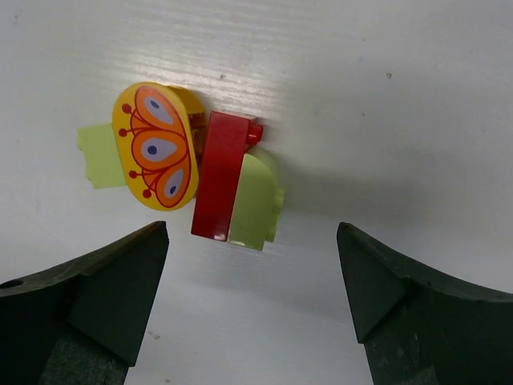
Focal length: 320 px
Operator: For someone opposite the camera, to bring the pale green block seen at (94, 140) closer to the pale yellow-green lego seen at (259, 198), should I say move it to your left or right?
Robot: left
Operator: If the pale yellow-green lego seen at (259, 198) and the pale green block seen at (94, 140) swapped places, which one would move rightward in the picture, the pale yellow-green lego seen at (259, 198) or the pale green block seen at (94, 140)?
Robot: the pale green block
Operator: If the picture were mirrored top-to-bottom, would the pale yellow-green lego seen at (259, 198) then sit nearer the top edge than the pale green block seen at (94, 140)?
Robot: yes
